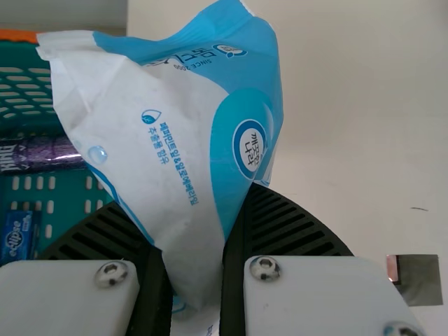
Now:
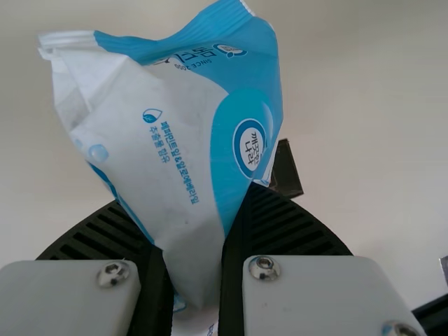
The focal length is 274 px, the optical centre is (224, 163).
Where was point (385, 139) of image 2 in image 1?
out of view
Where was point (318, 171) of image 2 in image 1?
out of view
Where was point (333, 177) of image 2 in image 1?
out of view
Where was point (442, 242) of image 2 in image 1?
out of view
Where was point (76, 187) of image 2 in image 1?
hidden
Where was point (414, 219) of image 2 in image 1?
out of view
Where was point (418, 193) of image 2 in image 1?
out of view
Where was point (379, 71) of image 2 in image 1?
out of view
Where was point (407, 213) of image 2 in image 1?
out of view
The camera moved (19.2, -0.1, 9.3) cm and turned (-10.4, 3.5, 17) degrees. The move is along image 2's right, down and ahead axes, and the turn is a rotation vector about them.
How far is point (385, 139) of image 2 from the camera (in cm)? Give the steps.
In image 1: out of view, so can't triangulate
Depth ~ 29.0 cm
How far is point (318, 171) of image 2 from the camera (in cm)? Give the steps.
In image 1: out of view, so can't triangulate
Depth ~ 27.8 cm
